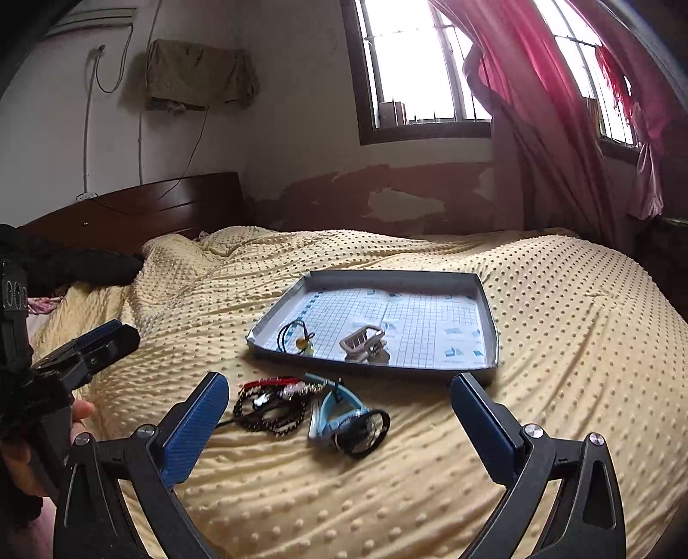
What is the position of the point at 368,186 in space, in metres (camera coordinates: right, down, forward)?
(0.144, -0.559, 1.221)

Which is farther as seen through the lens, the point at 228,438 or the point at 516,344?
the point at 516,344

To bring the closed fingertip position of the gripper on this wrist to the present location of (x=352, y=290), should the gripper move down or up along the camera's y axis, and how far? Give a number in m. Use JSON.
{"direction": "up", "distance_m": 0.056}

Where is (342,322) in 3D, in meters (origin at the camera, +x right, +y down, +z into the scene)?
(0.006, 0.037, 0.433)

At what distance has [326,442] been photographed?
0.757ft

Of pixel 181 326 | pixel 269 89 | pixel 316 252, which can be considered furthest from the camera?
pixel 269 89

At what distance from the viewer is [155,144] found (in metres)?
1.00

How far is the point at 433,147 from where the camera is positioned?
993 millimetres

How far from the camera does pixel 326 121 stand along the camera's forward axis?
3.822 ft

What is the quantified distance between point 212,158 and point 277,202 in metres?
0.52

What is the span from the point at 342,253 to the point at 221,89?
145.8 centimetres

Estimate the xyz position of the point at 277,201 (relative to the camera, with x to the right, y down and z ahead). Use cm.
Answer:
(-38.0, -60.0, 151.2)

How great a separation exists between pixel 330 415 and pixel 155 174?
1486 mm

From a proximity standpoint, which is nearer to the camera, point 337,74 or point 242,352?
point 242,352

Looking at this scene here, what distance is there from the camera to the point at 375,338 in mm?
335

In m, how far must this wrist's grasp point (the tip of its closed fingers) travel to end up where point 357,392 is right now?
0.19

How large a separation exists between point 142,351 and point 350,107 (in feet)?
4.38

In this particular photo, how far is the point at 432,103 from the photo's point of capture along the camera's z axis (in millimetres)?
992

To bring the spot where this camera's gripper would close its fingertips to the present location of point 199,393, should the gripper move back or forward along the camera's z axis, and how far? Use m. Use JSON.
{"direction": "back", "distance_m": 0.042}

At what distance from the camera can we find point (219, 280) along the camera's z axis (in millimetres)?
616

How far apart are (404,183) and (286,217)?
2.415ft

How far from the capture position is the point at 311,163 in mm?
1306

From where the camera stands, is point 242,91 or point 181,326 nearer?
point 181,326

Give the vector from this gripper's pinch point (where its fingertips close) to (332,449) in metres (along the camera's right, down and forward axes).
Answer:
(-0.008, 0.114, 0.108)

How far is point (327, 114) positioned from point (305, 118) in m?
0.14

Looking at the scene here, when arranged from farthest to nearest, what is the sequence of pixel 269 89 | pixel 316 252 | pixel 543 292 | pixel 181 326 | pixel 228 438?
pixel 269 89 → pixel 316 252 → pixel 181 326 → pixel 543 292 → pixel 228 438

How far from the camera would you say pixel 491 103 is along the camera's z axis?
780mm
